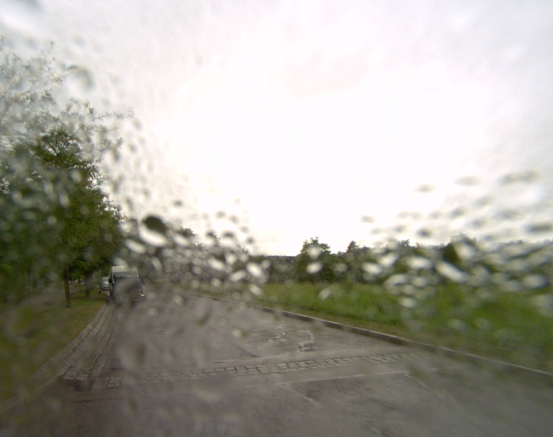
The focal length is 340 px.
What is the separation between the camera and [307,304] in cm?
1403

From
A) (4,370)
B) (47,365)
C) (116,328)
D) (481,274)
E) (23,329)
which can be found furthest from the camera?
(481,274)

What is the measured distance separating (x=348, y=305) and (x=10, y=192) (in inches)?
456

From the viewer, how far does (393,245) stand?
5262 centimetres

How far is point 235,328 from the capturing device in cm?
980

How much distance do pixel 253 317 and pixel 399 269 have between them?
129 feet

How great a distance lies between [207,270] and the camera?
1741 inches

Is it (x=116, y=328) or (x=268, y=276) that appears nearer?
(x=116, y=328)

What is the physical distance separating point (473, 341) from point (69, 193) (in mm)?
8192

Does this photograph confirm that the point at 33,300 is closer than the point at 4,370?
No

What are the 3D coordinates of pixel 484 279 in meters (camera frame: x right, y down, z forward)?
(25.35, 8.01, 48.13)

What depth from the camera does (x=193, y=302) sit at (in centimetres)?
2020

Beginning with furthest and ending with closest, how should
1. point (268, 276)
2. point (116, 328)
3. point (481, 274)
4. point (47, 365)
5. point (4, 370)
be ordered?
point (481, 274)
point (268, 276)
point (116, 328)
point (47, 365)
point (4, 370)

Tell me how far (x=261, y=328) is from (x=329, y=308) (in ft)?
12.5

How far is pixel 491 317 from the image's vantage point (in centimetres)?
968

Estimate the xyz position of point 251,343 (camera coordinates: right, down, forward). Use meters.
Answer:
(-0.58, 2.86, 7.66)

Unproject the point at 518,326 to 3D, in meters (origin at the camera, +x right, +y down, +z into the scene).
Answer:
(5.25, 2.48, 8.49)

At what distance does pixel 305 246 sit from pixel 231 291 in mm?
28508

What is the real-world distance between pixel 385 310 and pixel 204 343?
19.8ft

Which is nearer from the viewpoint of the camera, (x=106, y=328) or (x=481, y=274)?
(x=106, y=328)

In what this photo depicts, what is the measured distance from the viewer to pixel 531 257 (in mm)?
56044

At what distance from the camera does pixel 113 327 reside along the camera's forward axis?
10.3m

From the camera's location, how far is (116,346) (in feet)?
24.8
